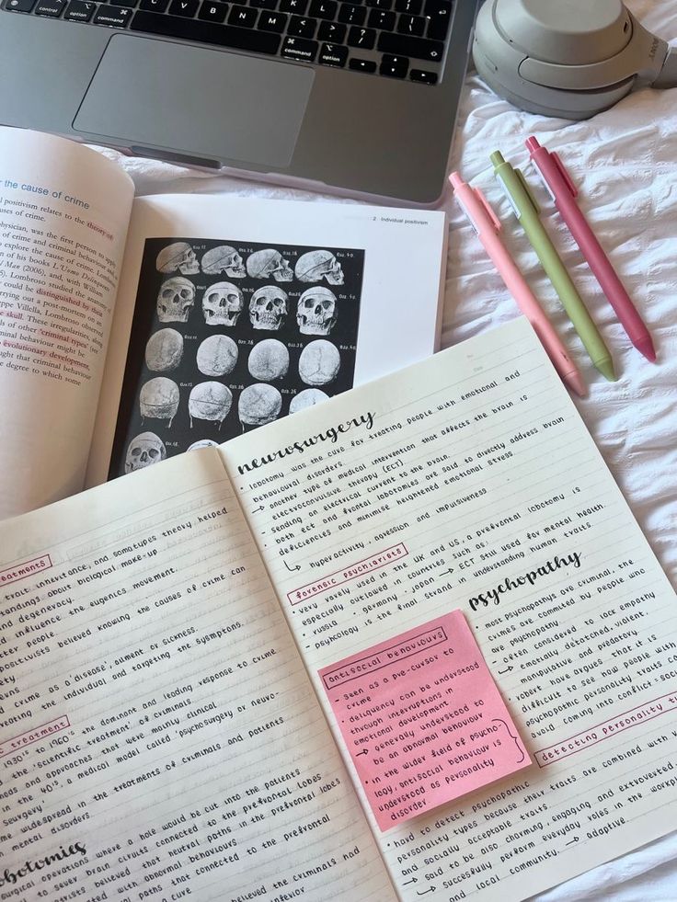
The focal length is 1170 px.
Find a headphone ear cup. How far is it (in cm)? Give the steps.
Position in the image: (545, 94)
Edges: (478, 74), (613, 105)
Size in the image = sqrt((613 - 478)**2 + (105 - 74)**2) = 139 px
Physical size ~ 7.4 cm
Distance = focal length * physical size / size in the image = 1170 * 7.4 / 139 = 62.3 cm
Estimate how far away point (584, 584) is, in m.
0.56
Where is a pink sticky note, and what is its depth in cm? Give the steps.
Position in the image: (422, 719)
Edges: (395, 636), (450, 800)
Size in the image = sqrt((450 - 395)**2 + (800 - 636)**2) = 173 px
Physical size ~ 8.1 cm
Distance = focal length * physical size / size in the image = 1170 * 8.1 / 173 = 54.8 cm
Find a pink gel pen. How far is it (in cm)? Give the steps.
Position in the image: (589, 244)
Edges: (532, 137), (653, 361)
Size in the image = sqrt((653 - 532)**2 + (361 - 137)**2) = 255 px
Physical size ~ 13.2 cm
Distance = focal length * physical size / size in the image = 1170 * 13.2 / 255 = 60.6 cm
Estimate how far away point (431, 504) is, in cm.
57.0
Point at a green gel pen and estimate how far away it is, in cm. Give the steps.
Position in the image: (552, 261)
Edges: (495, 151), (613, 381)
Size in the image = sqrt((613 - 495)**2 + (381 - 151)**2) = 259 px
Physical size ~ 13.3 cm
Distance = focal length * physical size / size in the image = 1170 * 13.3 / 259 = 60.1 cm
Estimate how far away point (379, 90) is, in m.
0.64
